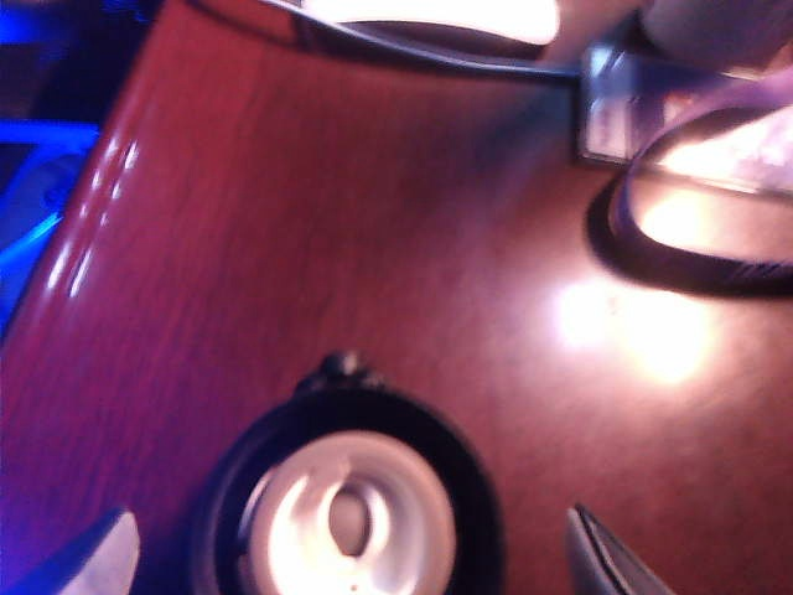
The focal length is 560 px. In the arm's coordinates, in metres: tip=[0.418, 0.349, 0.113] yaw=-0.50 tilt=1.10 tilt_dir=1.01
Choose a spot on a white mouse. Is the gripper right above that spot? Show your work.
White mouse: at (529, 21)
Going straight down, the gripper lands at: (347, 535)
Error right in the image ≈ 0.063 m
Error up in the image ≈ 0.212 m
Image right, in the arm's axes = (cos(yaw), sin(yaw)) = (cos(-0.50), sin(-0.50)) = (0.878, -0.479)
Image up, in the arm's axes = (-sin(yaw), cos(yaw)) = (0.479, 0.878)
Move = error right · image right + error up · image up = 0.063 · (0.878, -0.479) + 0.212 · (0.479, 0.878) = (0.157, 0.156) m
Goal = tip + move = (0.418, 0.349) + (0.157, 0.156) = (0.575, 0.505) m
Distance to move = √(0.157² + 0.156²) = 0.221 m
Lined up (within 0.02 m)? 0.221 ≥ 0.02, so no
